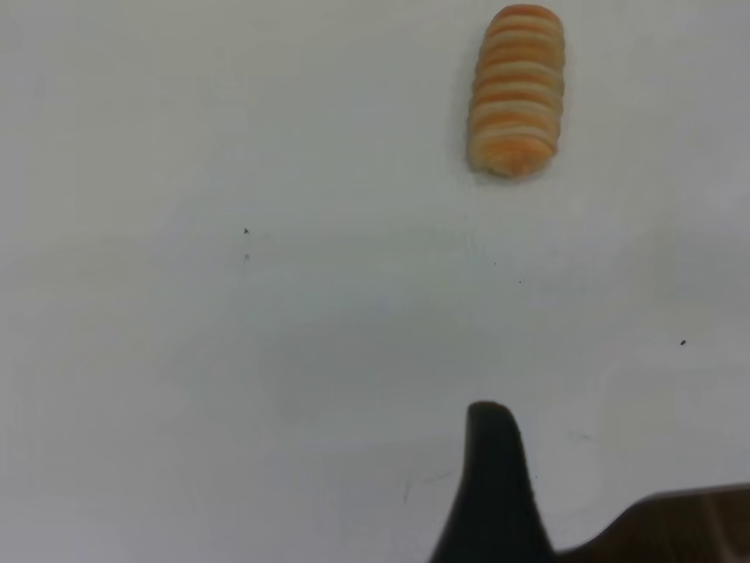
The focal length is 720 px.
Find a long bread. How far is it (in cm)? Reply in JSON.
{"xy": [517, 90], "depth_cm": 50.1}
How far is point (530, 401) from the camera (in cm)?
44.0
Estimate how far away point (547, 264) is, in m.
0.483
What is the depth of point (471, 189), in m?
0.513
